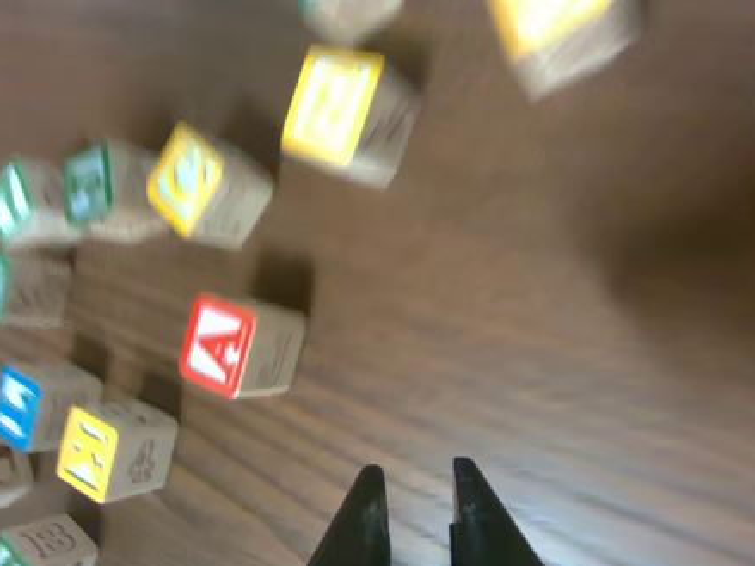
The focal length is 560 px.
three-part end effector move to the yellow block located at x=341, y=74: left by 20mm / up by 65mm / forward by 120mm
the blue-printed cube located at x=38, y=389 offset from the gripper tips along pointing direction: 127mm
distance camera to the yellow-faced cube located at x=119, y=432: 214mm
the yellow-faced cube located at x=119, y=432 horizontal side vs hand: left
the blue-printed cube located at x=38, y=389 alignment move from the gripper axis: left by 156mm / down by 59mm
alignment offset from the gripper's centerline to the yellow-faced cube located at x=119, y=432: left by 109mm / down by 61mm
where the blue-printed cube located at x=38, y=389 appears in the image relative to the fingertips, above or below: above
